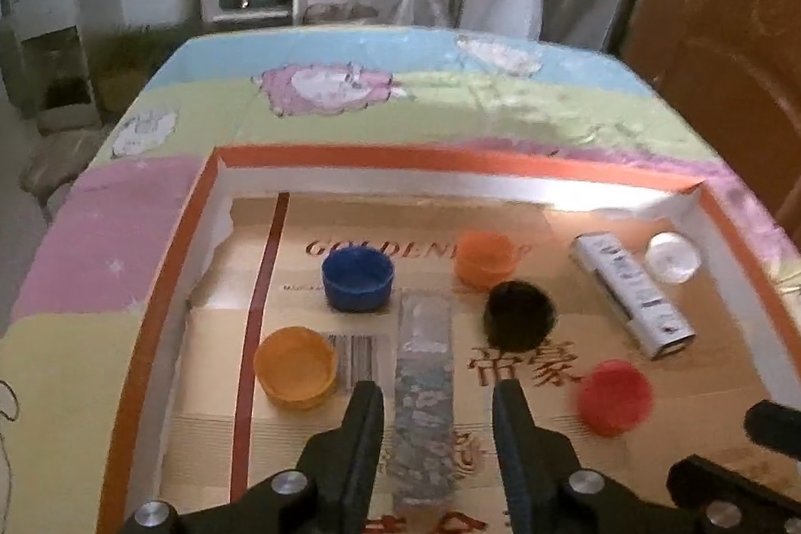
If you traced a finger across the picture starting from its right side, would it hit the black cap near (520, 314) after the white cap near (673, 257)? Yes.
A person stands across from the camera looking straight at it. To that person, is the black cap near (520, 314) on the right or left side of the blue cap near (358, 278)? Left.
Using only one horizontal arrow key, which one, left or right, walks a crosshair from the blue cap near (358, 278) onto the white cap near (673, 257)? Right.
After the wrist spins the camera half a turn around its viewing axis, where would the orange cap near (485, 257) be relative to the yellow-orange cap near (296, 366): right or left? Left.
